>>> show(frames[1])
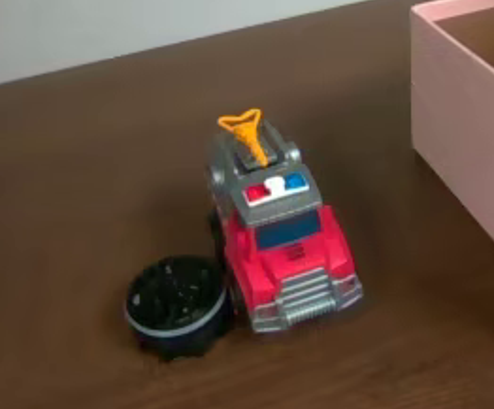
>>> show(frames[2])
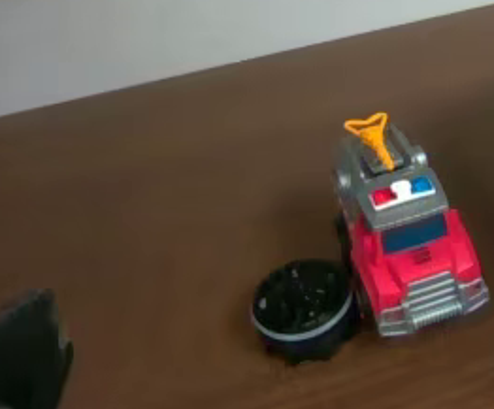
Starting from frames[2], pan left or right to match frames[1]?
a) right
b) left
a) right
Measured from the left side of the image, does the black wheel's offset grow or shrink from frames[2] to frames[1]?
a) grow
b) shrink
b) shrink
